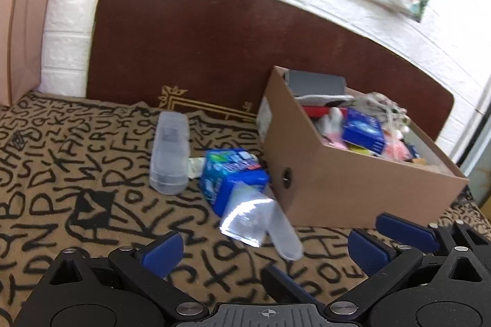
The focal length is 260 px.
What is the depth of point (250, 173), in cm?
27.2
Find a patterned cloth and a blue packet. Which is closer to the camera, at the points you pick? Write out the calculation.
Patterned cloth: at (62, 168), depth ≈ 23.9 cm
Blue packet: at (227, 166), depth ≈ 26.7 cm
Comparison: 23.9 < 26.7
Closer: patterned cloth
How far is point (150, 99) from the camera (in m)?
0.441
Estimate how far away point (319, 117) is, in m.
0.390
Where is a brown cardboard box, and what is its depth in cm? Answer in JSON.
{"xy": [323, 185], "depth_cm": 27.6}
